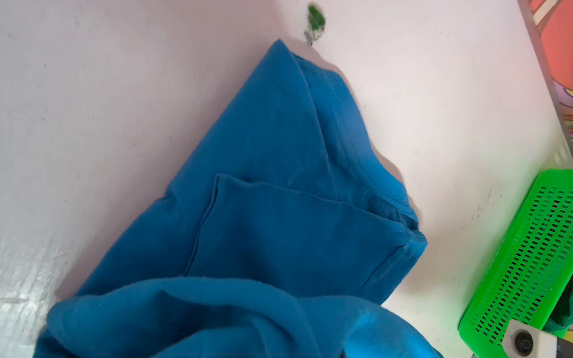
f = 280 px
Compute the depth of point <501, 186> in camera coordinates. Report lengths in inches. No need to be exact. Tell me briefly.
Point <501, 186> appears at a camera distance of 15 in.
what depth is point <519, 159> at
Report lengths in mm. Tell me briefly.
Point <519, 159> sits 376 mm from the camera.
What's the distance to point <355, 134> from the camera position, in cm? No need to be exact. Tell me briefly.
Relative to the camera, point <355, 134> sits at a depth of 20 cm.
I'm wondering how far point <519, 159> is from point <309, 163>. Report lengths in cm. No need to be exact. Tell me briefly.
The distance of point <309, 163> from point <519, 159> is about 37 cm.
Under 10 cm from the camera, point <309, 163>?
nope
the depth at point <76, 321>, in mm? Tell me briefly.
From where the picture was taken, point <76, 321> is about 145 mm away.
